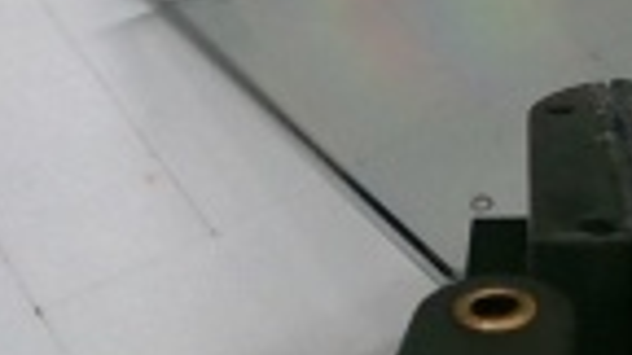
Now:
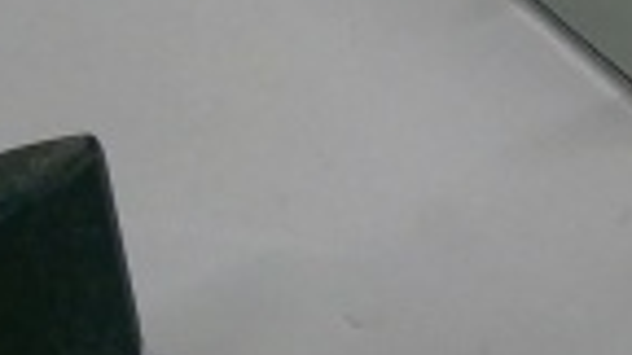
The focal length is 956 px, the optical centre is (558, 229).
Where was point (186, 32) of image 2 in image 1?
out of view
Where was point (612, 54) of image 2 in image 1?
out of view
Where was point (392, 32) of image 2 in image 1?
out of view
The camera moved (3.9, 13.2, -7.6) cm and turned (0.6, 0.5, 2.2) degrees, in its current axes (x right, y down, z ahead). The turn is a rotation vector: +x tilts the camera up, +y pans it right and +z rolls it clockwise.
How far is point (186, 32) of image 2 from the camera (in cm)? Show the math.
Match in image 1: out of view, so can't triangulate
Depth ~ 17.5 cm
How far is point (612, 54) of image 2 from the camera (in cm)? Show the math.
Match in image 1: out of view, so can't triangulate
Depth ~ 18.3 cm
